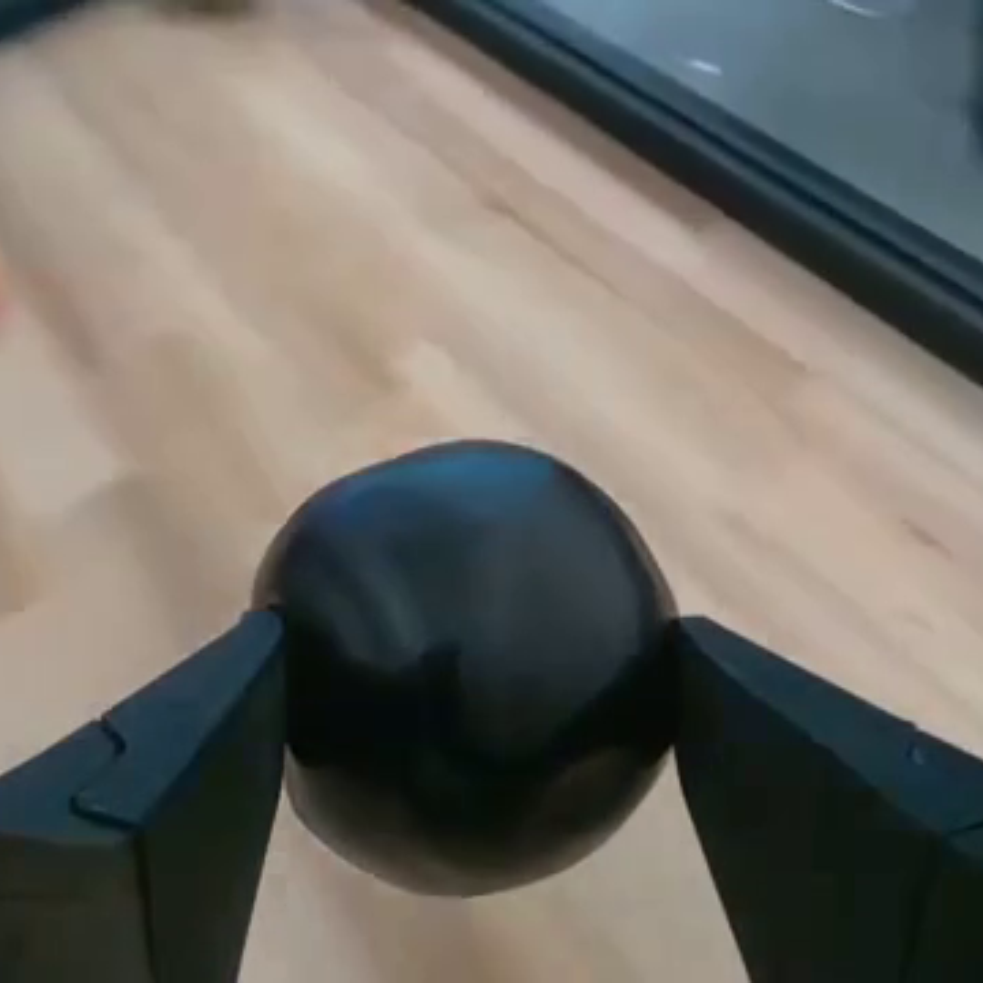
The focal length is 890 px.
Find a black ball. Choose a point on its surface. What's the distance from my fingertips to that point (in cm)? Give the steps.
Where the fingertips would meet: at (498, 648), depth ~ 10.9 cm
Black ball: at (462, 585), depth ~ 9.9 cm
Ahead = object depth - fingertip depth = 9.9 - 10.9 = -1.0 cm
Right of the fingertips ~ -0.5 cm
Down from the fingertips ~ -0.9 cm
Straight-line distance = sqrt(ahead**2 + right**2 + down**2) = sqrt((-1.0)**2 + (-0.5)**2 + (-0.9)**2) = 1.4 cm
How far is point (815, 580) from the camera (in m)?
0.274
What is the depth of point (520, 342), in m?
0.337
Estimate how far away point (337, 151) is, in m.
0.409
